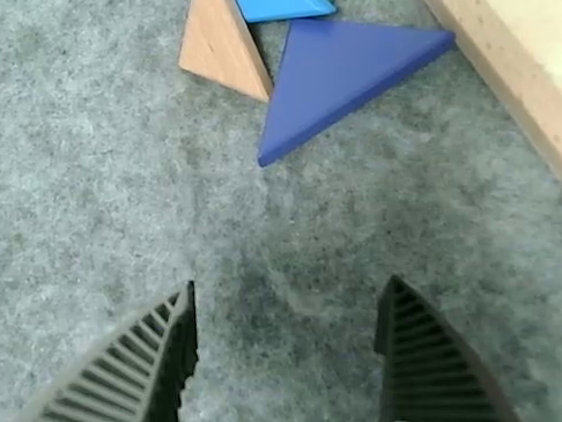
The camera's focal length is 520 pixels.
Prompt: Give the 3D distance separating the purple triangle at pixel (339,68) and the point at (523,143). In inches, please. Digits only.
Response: 2

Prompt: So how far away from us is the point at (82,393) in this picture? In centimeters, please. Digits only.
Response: 9

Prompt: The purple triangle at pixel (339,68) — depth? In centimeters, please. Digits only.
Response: 14

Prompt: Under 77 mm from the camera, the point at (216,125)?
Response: Nope.

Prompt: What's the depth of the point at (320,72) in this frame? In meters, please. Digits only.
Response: 0.14

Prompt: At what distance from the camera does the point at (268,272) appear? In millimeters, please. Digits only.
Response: 136

